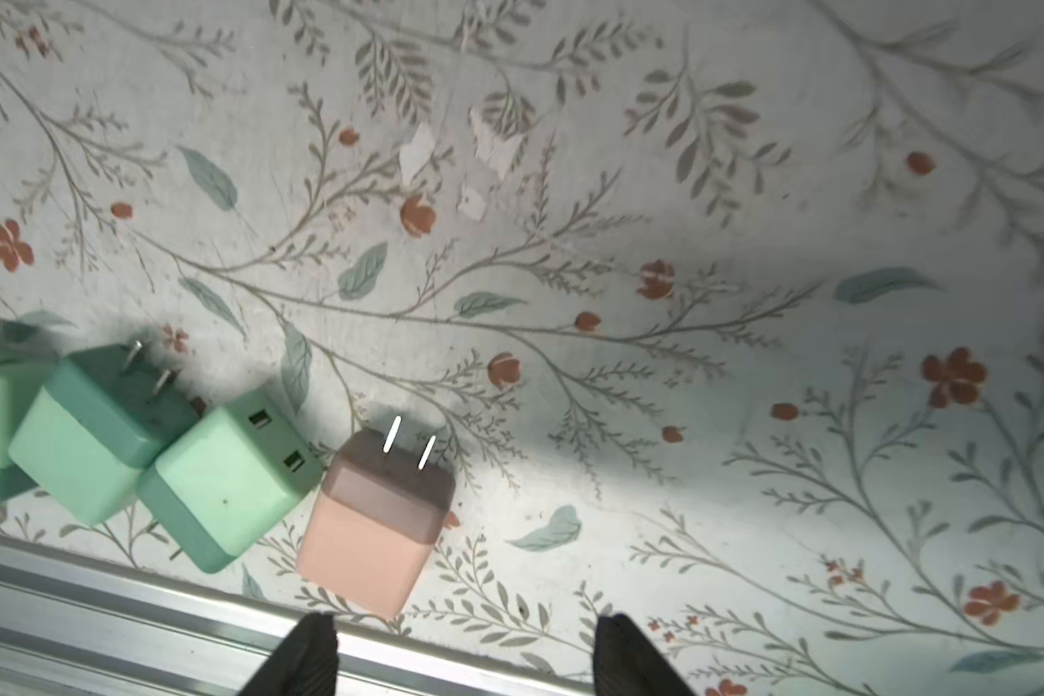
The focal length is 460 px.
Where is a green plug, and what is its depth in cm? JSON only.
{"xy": [237, 473], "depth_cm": 14.9}
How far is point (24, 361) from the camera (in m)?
0.17
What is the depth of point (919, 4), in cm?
13.0
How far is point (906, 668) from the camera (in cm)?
16.7
